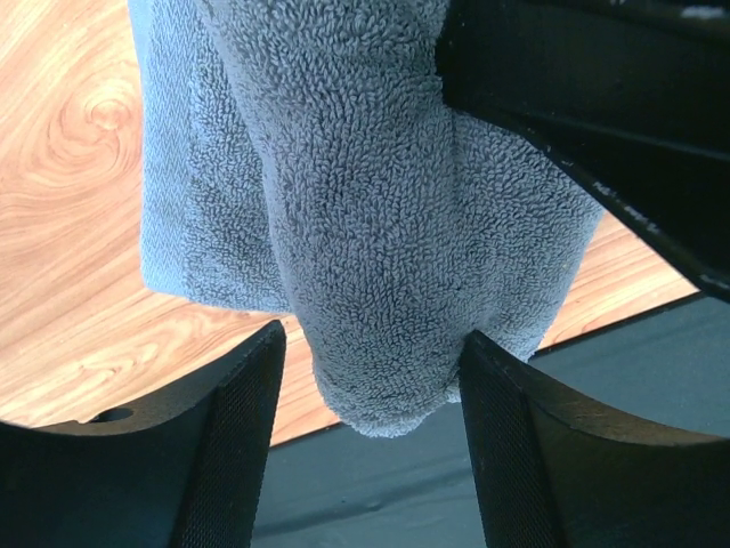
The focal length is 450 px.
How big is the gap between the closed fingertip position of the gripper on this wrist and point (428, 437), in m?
0.094

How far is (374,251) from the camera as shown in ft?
0.347

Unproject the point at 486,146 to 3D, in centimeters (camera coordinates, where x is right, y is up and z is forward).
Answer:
(2.5, 2.9, 9.9)

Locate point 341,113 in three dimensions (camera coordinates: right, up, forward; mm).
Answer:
(-6, 32, 88)

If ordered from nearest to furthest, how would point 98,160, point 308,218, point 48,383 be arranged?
1. point 308,218
2. point 98,160
3. point 48,383

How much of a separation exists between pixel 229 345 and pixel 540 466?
161 mm

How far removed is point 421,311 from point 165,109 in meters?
0.097

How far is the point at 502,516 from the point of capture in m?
0.099

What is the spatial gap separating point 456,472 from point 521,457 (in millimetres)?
155

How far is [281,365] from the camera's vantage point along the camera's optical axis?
15.1cm

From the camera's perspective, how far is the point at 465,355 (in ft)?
0.443

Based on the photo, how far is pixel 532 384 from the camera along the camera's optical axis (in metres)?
0.096

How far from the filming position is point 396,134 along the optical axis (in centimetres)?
9.2

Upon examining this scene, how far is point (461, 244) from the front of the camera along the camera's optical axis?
0.366 ft

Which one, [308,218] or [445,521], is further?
[445,521]

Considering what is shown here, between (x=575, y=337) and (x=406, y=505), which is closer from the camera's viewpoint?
(x=575, y=337)

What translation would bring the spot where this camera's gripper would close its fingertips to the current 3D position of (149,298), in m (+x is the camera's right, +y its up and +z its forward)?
(-0.098, 0.011, 0.049)

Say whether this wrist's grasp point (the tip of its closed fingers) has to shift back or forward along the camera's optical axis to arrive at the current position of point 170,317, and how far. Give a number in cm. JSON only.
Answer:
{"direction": "forward", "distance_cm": 5.3}

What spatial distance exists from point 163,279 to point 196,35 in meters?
0.082

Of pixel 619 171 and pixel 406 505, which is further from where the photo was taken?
pixel 406 505

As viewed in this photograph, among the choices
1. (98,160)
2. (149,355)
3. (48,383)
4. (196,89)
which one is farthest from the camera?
(48,383)

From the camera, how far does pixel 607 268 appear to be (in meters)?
0.163

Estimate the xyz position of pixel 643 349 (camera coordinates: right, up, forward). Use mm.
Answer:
(109, -29, 177)

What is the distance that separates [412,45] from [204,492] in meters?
0.093

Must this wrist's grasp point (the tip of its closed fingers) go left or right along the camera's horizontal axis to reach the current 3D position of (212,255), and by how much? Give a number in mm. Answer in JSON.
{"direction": "left", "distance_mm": 53}

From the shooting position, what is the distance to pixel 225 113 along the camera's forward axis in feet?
0.419

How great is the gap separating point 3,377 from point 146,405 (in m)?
0.226
